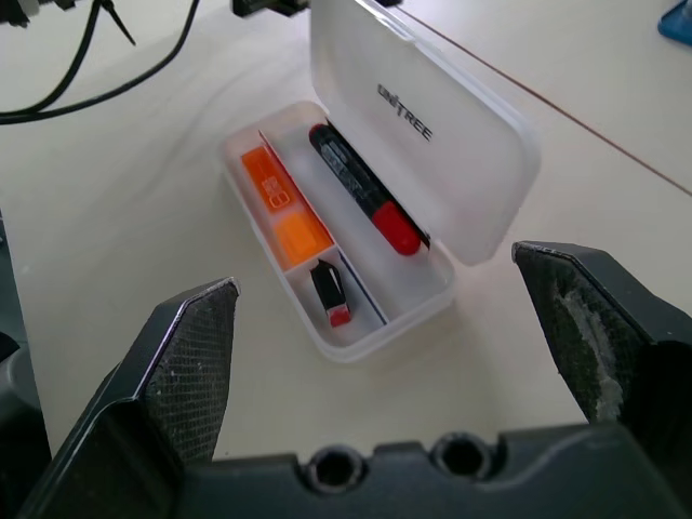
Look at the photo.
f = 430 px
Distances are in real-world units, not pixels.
| pixel (623, 298) → pixel (318, 324) length | 19.2 cm |
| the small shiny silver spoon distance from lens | no small shiny silver spoon in this image |
| small black-and-red block (x, y) | (331, 294) |
